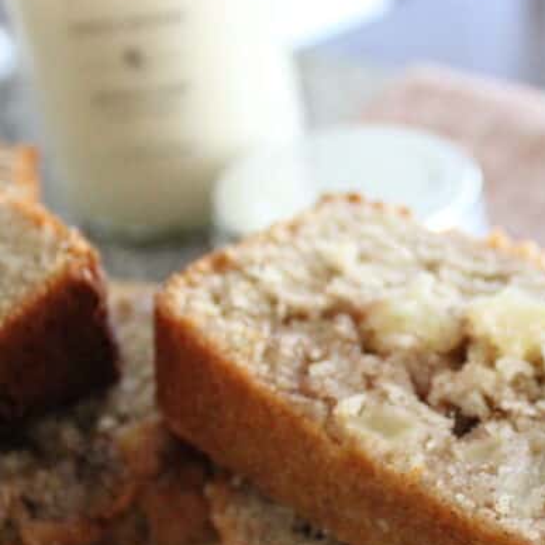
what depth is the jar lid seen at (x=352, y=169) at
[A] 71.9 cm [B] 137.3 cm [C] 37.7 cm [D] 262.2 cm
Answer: [A]
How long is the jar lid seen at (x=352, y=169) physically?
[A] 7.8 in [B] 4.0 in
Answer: [B]
